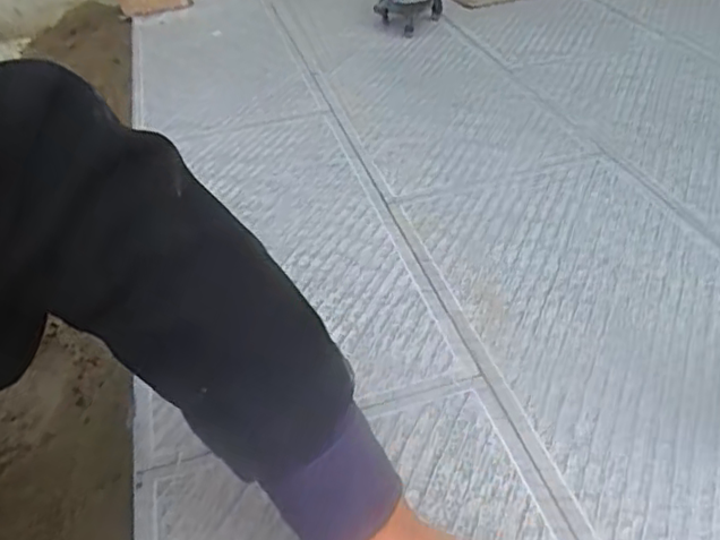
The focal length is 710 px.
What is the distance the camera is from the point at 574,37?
4.289 feet

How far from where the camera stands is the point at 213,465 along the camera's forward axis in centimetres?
58.2

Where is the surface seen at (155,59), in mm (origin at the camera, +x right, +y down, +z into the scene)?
(-395, -408, 1374)

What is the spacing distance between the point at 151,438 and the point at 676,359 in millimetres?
466

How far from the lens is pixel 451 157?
0.937m

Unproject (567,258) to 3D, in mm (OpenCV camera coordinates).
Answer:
(223, -12, 754)

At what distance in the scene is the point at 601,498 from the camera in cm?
52.6

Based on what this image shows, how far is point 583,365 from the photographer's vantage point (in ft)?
2.091

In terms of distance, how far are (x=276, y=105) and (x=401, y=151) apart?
0.271 metres

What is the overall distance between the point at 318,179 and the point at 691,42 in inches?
26.32

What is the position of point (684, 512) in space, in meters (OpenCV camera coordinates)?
(0.235, 0.175, 0.512)

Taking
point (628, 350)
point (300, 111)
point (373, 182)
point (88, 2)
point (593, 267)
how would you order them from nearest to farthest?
point (628, 350), point (593, 267), point (373, 182), point (300, 111), point (88, 2)

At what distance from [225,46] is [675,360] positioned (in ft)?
3.358

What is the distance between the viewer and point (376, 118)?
103.1 cm

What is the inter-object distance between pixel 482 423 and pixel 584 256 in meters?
0.258

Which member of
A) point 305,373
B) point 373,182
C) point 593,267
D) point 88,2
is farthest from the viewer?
point 88,2

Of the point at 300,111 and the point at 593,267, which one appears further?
the point at 300,111

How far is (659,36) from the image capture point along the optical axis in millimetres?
1194

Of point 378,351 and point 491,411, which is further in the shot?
point 378,351

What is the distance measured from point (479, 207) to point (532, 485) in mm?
375

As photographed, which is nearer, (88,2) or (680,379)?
(680,379)

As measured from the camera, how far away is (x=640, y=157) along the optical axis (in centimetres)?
90.7

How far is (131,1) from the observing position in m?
1.504
